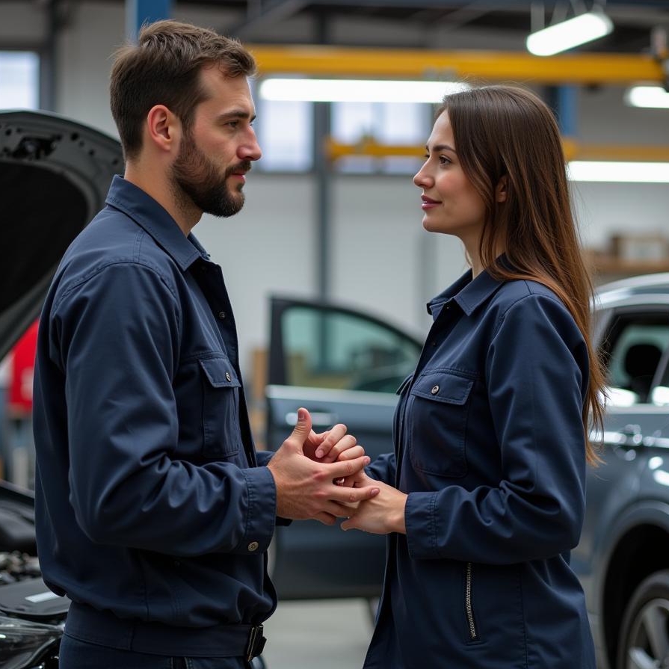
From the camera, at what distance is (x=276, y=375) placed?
5212mm

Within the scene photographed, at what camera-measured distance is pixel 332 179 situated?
619 inches

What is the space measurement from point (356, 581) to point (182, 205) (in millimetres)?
3294

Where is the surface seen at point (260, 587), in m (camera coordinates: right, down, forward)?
(-0.12, 0.43, 1.85)

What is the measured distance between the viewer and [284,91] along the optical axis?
922 centimetres

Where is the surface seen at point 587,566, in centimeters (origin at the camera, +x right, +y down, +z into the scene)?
(94, 86, 409)

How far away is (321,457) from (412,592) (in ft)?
0.91

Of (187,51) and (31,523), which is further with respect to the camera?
(31,523)

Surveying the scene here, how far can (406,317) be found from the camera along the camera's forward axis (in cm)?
1597

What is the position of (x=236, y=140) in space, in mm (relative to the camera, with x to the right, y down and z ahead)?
(-166, -328, 1856)

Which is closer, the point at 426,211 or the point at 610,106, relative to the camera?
the point at 426,211

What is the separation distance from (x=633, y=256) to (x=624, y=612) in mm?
12126

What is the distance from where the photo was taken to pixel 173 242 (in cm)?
180

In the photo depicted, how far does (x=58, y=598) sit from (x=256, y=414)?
9.34 meters

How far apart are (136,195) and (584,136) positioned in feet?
52.5

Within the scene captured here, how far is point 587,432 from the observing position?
6.32 feet

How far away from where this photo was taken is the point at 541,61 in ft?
33.2

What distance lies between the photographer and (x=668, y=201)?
1726 centimetres

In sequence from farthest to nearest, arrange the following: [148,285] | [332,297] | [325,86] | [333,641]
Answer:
1. [332,297]
2. [325,86]
3. [333,641]
4. [148,285]

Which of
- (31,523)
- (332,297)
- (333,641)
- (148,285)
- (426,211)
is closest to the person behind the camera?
(148,285)

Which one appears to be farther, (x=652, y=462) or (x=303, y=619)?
(x=303, y=619)

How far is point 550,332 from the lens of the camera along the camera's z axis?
1.76 metres

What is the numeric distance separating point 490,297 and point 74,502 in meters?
0.76
